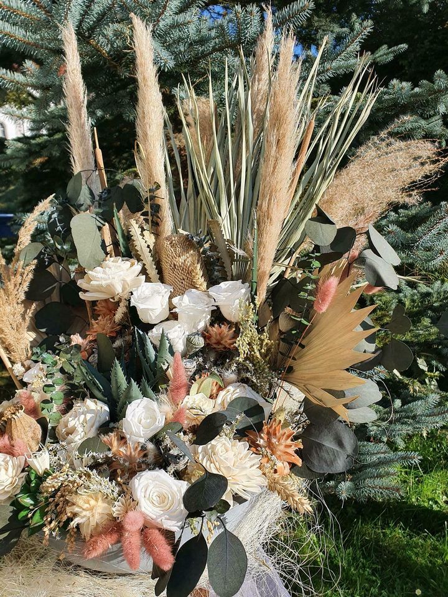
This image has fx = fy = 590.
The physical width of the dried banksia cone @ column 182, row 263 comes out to 52 mm.
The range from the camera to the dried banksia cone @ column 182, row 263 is 726 mm.
